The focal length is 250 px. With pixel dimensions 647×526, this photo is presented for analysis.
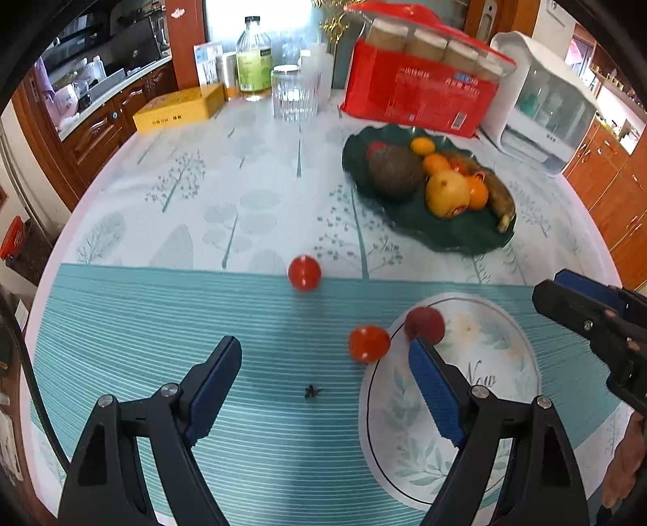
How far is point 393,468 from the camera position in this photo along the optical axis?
13.8cm

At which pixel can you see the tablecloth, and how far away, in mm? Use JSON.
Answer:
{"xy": [162, 324], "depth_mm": 182}

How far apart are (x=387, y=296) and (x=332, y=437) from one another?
0.408 feet

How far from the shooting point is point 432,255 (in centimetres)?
23.5

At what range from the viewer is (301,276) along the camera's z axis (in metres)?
0.191

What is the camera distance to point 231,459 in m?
0.136

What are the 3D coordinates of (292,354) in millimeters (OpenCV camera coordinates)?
(-22, 61, 181)

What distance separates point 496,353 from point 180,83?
2.558 ft

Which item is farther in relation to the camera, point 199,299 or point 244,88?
point 244,88

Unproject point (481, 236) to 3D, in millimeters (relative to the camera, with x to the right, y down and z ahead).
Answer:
(181, -43, 240)

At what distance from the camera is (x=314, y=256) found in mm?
225

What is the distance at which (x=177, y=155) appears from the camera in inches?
11.95

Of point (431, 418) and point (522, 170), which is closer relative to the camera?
point (431, 418)

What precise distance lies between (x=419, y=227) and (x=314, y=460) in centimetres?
23.3

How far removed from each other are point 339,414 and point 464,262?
195 mm

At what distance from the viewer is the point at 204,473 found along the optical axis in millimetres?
126

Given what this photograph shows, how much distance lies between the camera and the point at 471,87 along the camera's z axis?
0.279 metres

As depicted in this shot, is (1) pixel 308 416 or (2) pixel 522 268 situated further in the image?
(2) pixel 522 268
